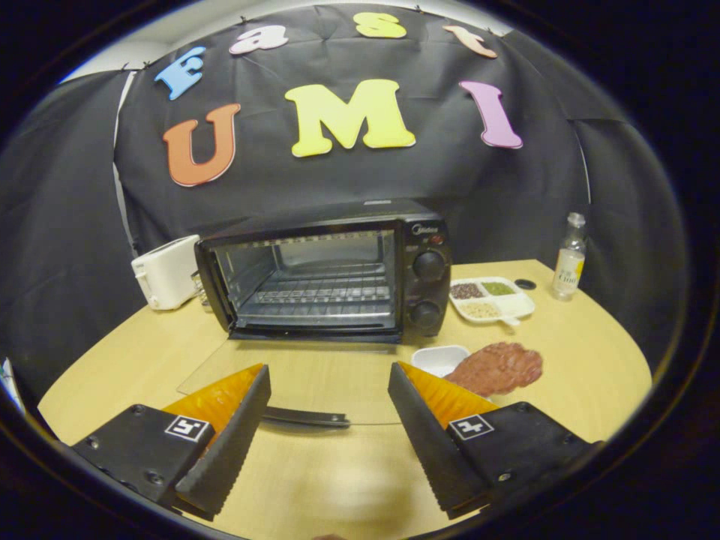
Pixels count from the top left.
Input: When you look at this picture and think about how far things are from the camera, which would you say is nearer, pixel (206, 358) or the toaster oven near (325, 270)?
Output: I'd say pixel (206, 358).
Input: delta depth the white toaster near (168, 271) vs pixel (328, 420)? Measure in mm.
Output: The gap is 263 mm.
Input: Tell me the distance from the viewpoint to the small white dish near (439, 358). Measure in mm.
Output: The camera is 250 mm from the small white dish near (439, 358).
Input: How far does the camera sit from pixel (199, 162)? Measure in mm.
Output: Roughly 551 mm.
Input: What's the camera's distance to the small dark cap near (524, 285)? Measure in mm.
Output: 428 mm, roughly.
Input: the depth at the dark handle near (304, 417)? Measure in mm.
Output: About 174 mm.
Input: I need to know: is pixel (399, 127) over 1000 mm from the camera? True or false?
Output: false
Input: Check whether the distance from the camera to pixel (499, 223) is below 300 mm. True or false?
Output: false
